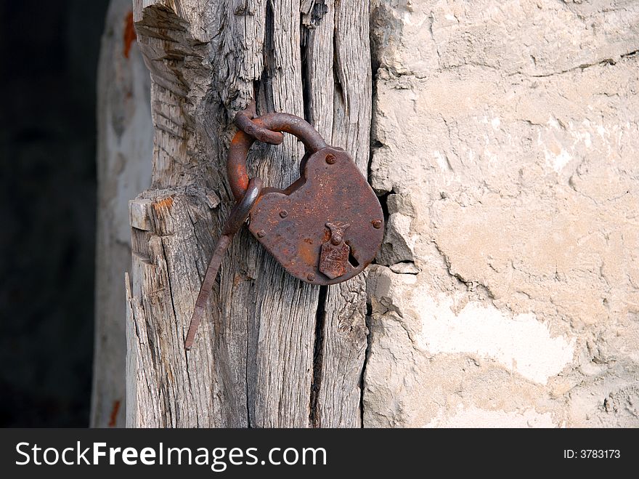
From where the picture was taken, the rusty padlock at (x=302, y=210) is about 59.3 cm away.
From where the picture was taken, the padlock shackle is about 58.8 cm away.
Width-wise, the padlock shackle comes in at 6.0 cm.
